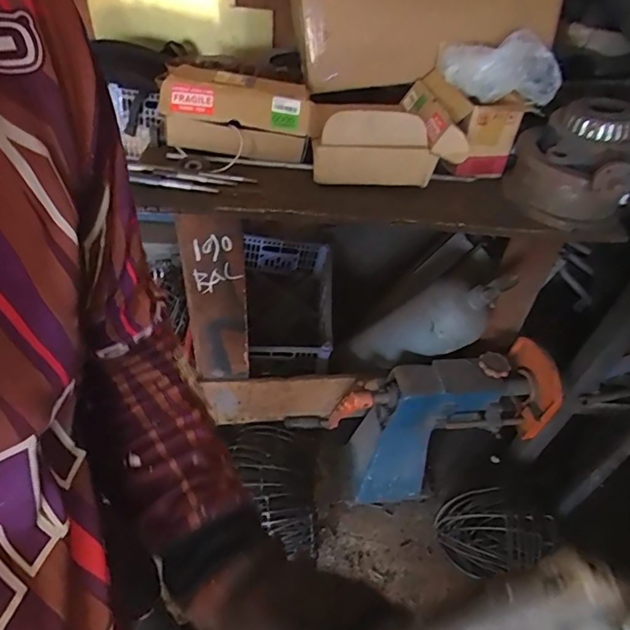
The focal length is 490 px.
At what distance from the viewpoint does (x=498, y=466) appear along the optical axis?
1483 millimetres

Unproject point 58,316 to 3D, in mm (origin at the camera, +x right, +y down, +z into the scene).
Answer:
(-112, 1, 215)

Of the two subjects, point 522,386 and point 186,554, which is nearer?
point 186,554

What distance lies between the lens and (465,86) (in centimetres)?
96.0

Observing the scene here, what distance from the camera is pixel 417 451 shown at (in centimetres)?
118.5

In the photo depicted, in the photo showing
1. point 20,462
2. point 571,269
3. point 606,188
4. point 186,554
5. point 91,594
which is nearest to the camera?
point 20,462

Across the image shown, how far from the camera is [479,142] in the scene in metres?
0.983

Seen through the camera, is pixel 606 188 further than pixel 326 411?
No

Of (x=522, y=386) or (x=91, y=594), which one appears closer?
(x=91, y=594)

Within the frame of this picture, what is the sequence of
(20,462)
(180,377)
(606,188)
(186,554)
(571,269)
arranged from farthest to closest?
(571,269) > (606,188) > (180,377) > (186,554) > (20,462)

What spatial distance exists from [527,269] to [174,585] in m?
0.999

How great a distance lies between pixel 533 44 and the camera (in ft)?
3.184

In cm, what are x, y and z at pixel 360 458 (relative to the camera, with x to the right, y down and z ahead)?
(11.9, 37.3, 128.1)

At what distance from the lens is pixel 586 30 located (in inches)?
59.63

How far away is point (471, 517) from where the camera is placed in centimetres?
122.2

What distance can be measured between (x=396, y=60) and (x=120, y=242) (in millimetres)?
1028

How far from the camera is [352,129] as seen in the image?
924mm

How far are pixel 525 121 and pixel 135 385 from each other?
94.2cm

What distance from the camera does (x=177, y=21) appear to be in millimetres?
1671

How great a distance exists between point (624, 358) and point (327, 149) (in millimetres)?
870

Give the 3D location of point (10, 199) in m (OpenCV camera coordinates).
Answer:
(-0.115, -0.044, 0.186)

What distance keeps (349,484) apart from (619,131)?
100.1 cm

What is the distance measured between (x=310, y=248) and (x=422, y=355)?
611 millimetres
